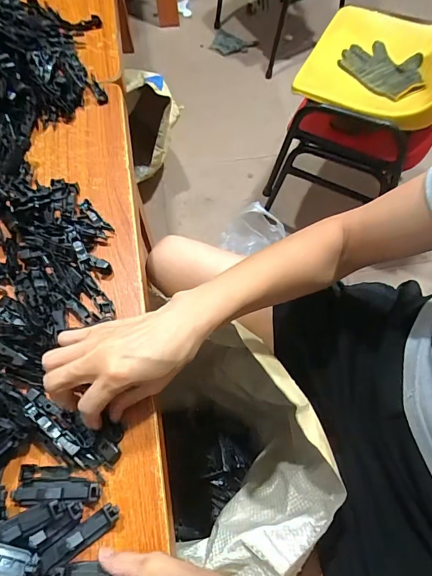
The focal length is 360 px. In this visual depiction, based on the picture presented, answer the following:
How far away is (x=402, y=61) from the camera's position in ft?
3.013

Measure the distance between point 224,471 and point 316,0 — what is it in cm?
203.8

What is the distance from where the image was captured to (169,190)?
4.074 ft

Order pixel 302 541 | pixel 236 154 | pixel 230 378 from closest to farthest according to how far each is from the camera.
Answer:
pixel 302 541 < pixel 230 378 < pixel 236 154

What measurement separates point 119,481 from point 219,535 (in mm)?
178

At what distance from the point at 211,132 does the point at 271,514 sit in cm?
132.9

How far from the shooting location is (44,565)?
0.260 metres

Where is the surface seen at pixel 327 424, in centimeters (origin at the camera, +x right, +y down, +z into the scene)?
(14.5, 17.9, 44.4)

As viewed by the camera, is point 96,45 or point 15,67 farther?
point 96,45

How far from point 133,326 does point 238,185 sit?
3.508ft

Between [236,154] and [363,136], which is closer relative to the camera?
[363,136]

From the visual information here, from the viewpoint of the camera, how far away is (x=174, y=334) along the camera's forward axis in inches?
11.42

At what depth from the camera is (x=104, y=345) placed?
28.1 centimetres

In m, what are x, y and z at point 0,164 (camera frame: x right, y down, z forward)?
(-0.244, -0.136, 0.448)

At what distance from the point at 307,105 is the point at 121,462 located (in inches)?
33.46

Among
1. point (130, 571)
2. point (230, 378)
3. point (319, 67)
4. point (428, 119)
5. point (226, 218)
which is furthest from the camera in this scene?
point (226, 218)

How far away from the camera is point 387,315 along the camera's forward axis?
439 mm

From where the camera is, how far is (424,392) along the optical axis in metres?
0.330

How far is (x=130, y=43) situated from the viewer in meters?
1.544

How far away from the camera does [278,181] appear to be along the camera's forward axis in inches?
40.76

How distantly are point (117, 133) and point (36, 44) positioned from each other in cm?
16.8

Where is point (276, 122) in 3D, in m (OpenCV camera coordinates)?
(0.238, -0.622, 1.475)

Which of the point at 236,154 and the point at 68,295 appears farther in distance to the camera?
the point at 236,154
